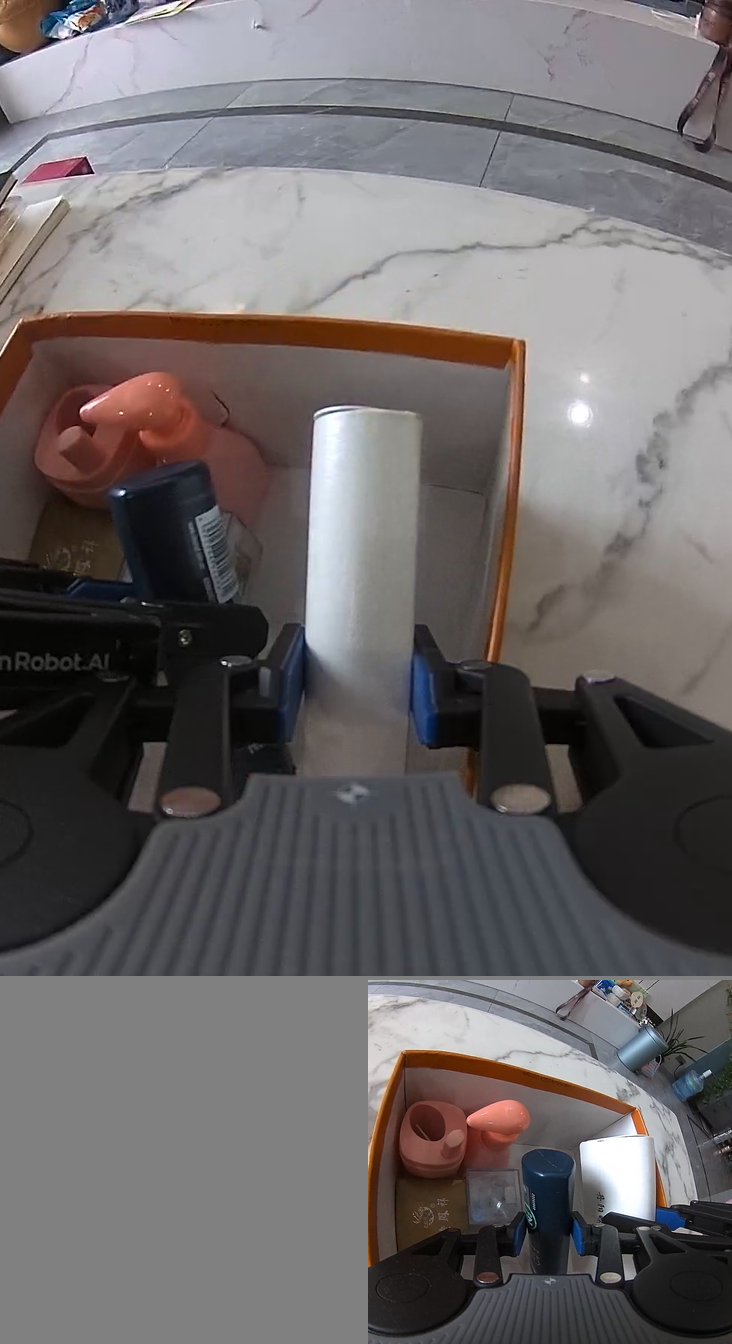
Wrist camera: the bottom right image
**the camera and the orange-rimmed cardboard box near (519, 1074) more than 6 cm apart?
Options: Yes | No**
Yes

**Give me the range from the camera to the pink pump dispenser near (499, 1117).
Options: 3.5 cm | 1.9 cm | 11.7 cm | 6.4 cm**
11.7 cm

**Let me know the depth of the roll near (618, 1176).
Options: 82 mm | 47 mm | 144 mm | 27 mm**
144 mm

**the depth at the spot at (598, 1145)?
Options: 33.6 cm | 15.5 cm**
15.5 cm

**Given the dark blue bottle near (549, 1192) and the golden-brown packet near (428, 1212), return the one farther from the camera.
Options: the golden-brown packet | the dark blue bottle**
the golden-brown packet

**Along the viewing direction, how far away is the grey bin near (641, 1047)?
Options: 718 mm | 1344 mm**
1344 mm

